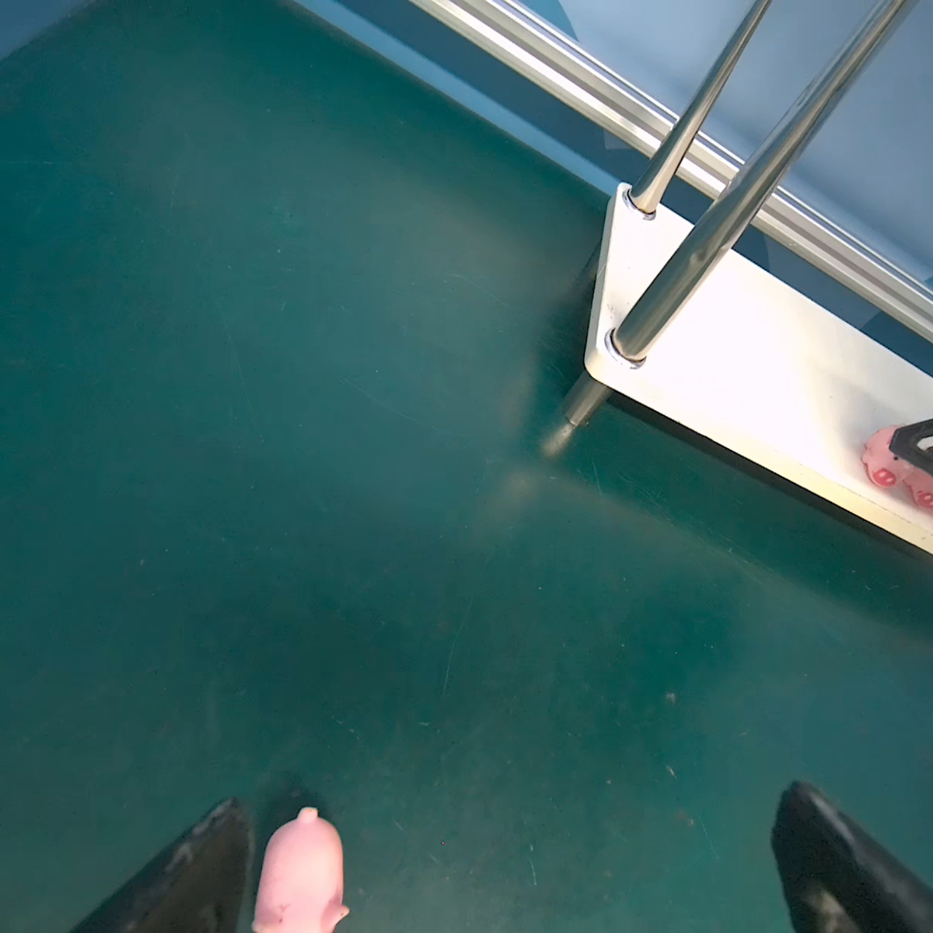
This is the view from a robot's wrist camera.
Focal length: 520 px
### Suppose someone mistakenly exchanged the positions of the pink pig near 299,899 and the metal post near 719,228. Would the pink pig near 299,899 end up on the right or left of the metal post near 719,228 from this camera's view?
right

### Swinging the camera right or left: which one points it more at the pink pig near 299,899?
left

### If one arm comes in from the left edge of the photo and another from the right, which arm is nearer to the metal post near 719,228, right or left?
right

